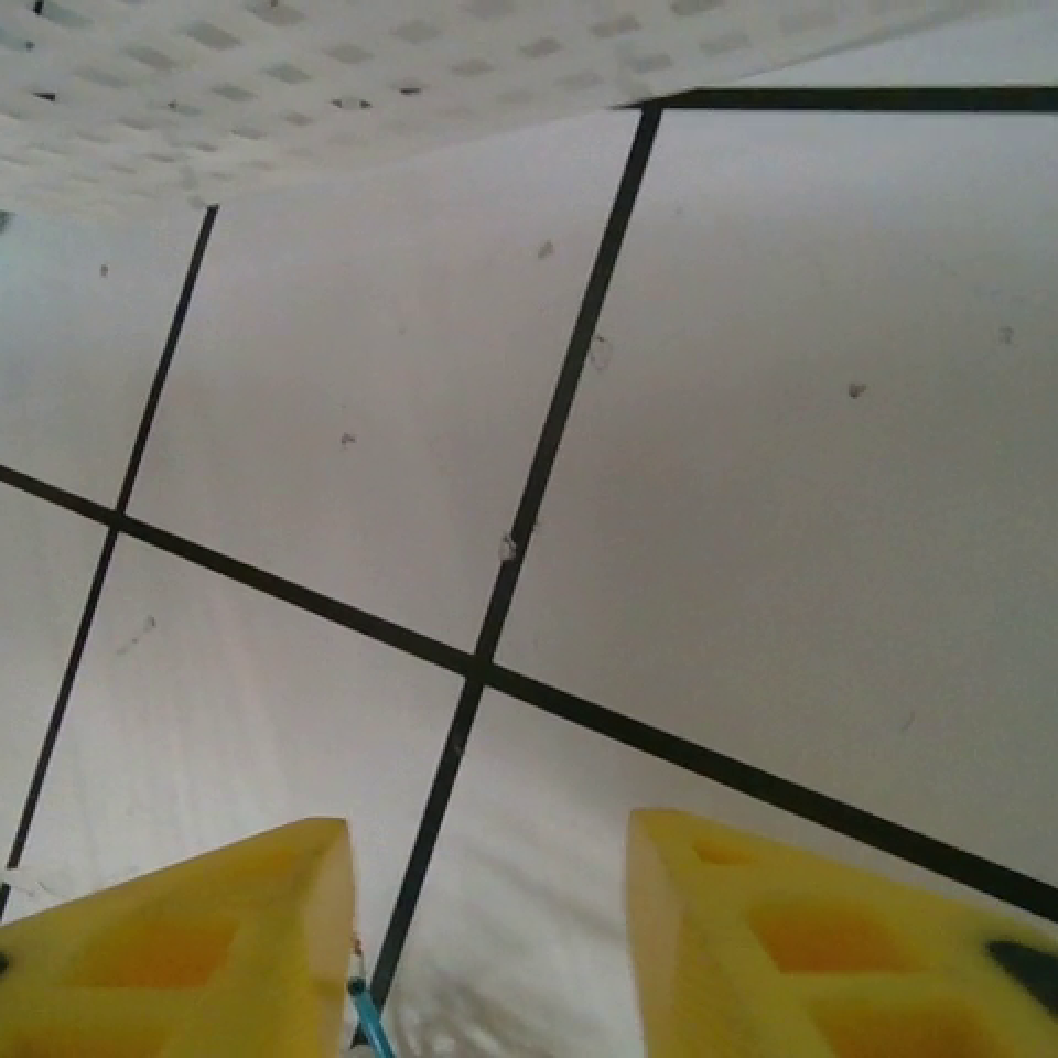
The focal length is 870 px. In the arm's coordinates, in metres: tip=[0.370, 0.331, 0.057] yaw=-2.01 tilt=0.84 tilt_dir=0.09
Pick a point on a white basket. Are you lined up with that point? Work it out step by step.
White basket: pixel (87, 104)
Where the gripper would land if it went straight down: (627, 826)
Error right in the image ≈ -0.053 m
Error up in the image ≈ 0.104 m
Image right, in the arm's axes = (cos(yaw), sin(yaw)) = (cos(-2.01), sin(-2.01)) = (-0.425, -0.905)
Image up, in the arm's axes = (-sin(yaw), cos(yaw)) = (0.905, -0.425)
Move = error right × image right + error up × image up = -0.053 × (-0.425, -0.905) + 0.104 × (0.905, -0.425) = (0.117, 0.004) m
Target = tip + move = (0.370, 0.331) + (0.117, 0.004) = (0.487, 0.335) m
Length of the move = √(0.117² + 0.004²) = 0.117 m
Lined up (within 0.02 m)? 0.117 ≥ 0.02, so no
